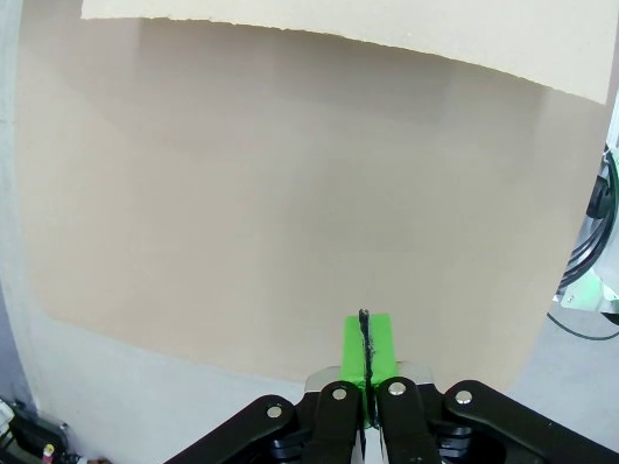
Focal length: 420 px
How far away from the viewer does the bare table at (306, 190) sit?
37 cm

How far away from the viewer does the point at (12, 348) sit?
176 cm

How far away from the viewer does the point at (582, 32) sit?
18 cm

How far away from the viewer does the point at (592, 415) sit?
130 cm

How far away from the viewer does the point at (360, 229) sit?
38 cm

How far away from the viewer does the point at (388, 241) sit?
38 cm

